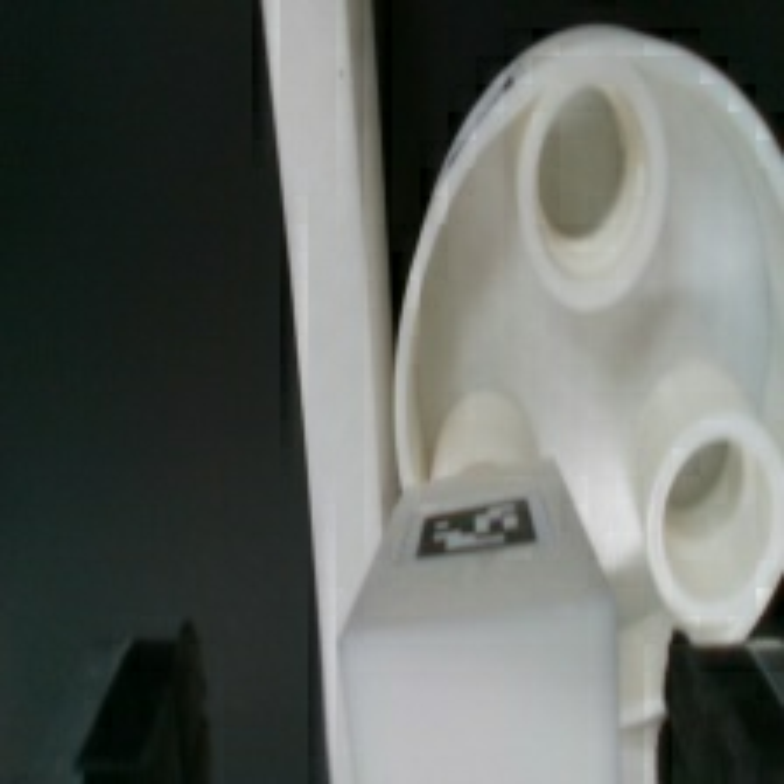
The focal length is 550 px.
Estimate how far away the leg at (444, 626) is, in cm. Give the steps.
Actual size ~ 3.4 cm
Edge pixels: (348, 626), (610, 626)
Size in the image = 610 - 348 = 262 px
Depth = focal length * actual size / size in the image = 550 * 3.4 / 262 = 7.1 cm
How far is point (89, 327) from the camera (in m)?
0.191
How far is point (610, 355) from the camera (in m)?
0.156
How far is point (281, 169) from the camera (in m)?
0.139
